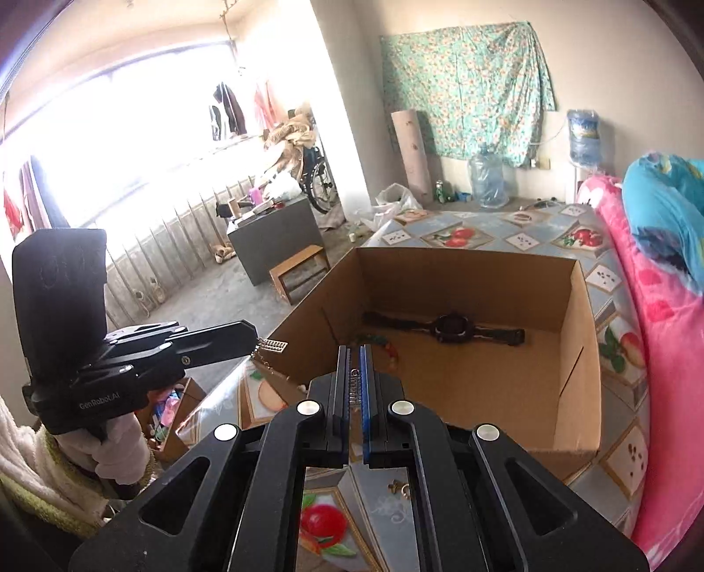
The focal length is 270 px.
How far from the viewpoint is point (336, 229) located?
2.081m

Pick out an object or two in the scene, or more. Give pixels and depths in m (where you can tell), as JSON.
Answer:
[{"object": "multicoloured beaded bracelet", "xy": [386, 347]}, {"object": "black watch", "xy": [452, 327], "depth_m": 0.330}, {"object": "open cardboard box", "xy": [580, 352], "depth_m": 0.170}, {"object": "silver chain", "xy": [274, 346]}, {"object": "wooden stool", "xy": [299, 270], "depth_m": 1.434}, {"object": "grey cabinet", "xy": [273, 237], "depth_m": 1.565}]

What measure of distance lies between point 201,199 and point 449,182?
7.362ft

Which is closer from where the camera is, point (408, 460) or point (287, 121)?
point (408, 460)

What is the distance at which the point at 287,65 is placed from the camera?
1787mm

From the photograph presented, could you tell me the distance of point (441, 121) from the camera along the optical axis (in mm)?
1734

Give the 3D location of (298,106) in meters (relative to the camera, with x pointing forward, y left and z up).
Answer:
(2.107, 0.581, 1.745)

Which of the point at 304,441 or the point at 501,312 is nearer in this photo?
the point at 304,441

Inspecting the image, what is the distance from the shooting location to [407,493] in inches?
7.54

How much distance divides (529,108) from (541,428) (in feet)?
6.757

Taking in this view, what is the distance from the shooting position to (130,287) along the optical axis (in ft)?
5.639

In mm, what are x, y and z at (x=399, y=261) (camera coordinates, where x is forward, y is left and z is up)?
(358, -54, 38)

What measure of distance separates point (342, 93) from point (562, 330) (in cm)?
187.7

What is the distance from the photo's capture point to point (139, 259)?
1754 millimetres

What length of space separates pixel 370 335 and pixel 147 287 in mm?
2396

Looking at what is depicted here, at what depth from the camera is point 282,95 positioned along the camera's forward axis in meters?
2.046

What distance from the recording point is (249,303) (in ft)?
4.966

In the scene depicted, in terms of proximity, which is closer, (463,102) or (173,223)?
(463,102)
